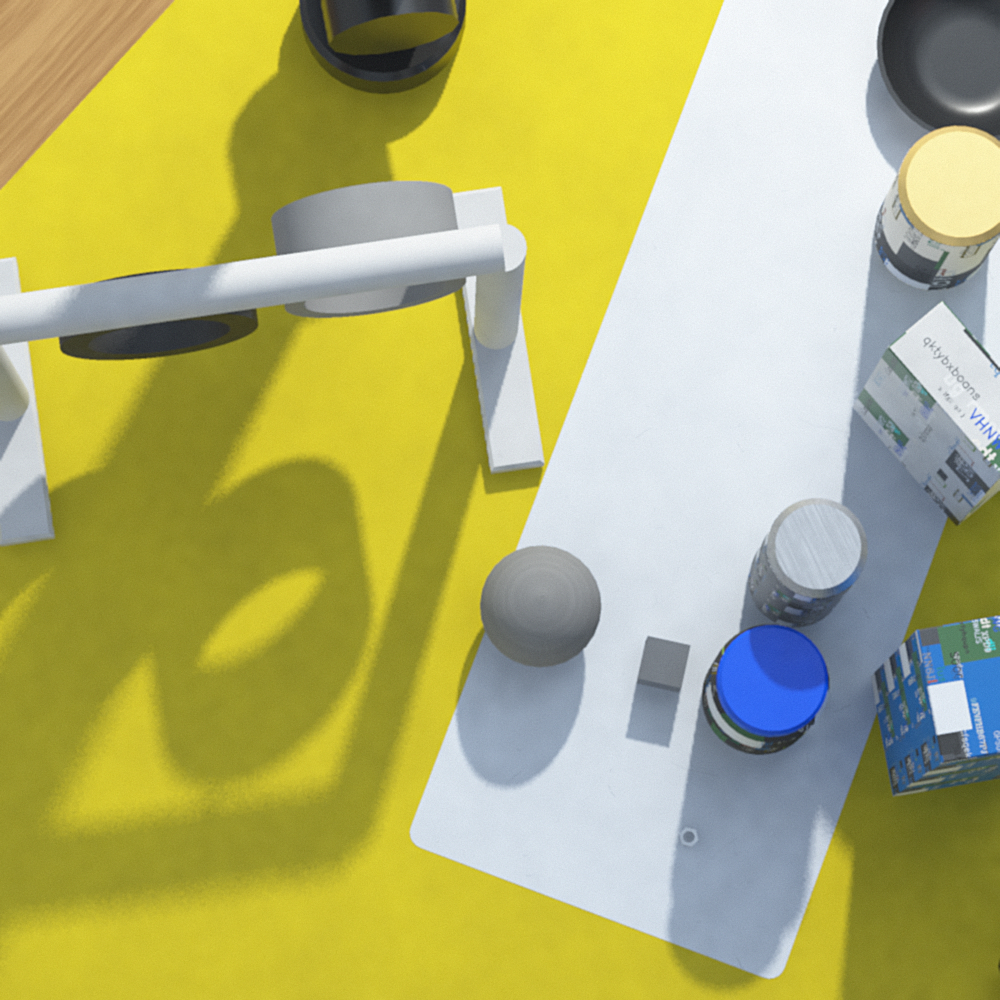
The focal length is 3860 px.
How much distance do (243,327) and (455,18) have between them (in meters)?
0.206

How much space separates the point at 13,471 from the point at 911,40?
0.563 meters

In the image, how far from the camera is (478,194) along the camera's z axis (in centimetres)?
217.2

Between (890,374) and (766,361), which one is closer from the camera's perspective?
(890,374)

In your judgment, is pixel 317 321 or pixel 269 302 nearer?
pixel 269 302

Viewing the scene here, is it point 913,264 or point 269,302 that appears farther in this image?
point 913,264

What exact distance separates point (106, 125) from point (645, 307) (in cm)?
32.2

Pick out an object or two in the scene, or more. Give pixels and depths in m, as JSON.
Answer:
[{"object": "block", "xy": [663, 664], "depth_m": 2.120}, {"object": "can", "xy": [942, 209], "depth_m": 2.062}]

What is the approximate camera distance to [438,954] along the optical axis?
211.8 cm

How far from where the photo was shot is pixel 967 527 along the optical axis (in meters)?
2.159

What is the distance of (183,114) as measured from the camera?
218.9 cm

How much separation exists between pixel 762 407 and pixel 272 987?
1.387 feet

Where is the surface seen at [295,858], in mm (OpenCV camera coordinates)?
(-113, 197, 2125)

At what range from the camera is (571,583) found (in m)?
2.089

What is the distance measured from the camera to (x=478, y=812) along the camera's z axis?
213.0 centimetres

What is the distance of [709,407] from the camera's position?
2.167m

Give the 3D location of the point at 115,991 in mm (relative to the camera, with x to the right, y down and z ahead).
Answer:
(-210, 269, 2112)

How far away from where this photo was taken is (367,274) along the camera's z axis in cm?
194.6
